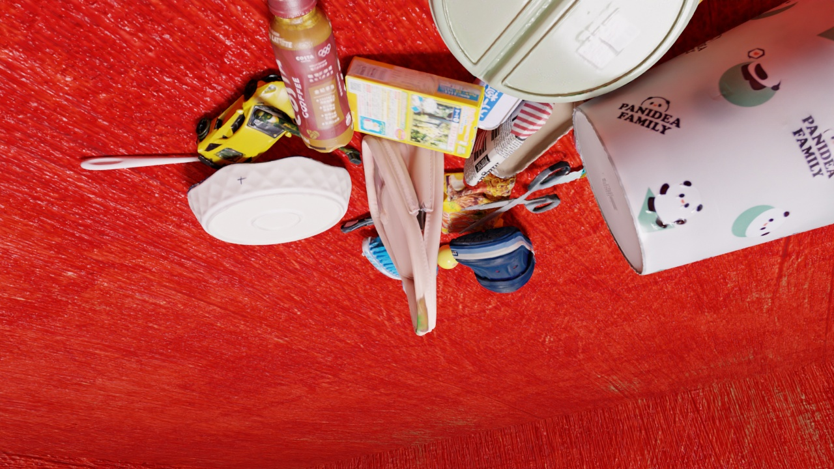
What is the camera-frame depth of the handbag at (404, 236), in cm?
71.7
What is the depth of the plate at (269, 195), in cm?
76.4
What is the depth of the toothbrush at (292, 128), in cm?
66.9
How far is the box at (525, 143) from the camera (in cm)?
69.2
